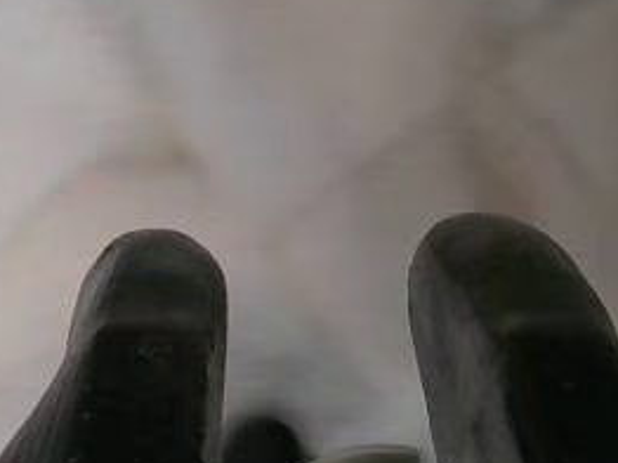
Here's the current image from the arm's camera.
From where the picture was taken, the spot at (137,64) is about 25.7 in away.
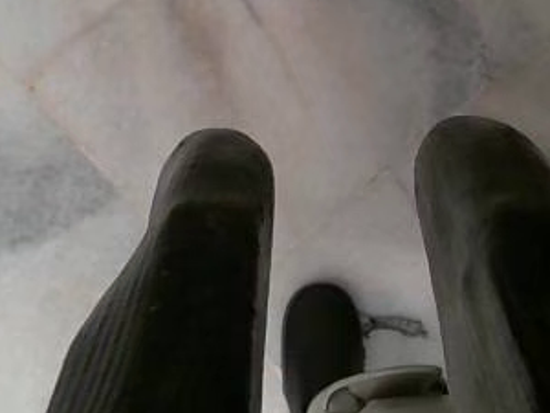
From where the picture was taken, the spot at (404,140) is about 26.5 in away.
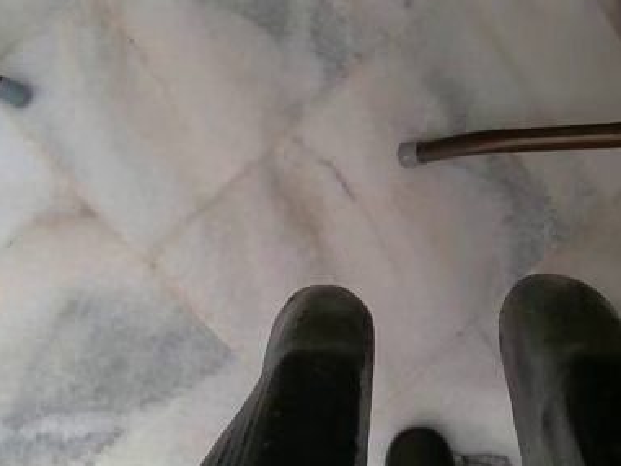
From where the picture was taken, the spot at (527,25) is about 27.8 in away.
